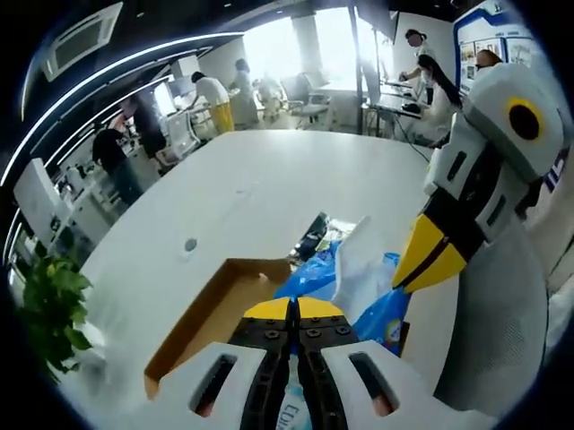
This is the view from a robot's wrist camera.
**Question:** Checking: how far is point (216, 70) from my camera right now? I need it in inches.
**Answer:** 159.1 in

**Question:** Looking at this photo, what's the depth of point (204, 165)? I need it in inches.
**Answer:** 30.0 in

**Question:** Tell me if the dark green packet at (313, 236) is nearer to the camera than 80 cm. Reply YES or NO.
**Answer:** YES

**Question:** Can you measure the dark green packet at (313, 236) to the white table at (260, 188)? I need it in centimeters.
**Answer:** 24.4 cm

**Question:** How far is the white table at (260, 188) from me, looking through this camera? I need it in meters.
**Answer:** 0.547 m

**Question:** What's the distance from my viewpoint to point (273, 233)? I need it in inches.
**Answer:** 16.4 in

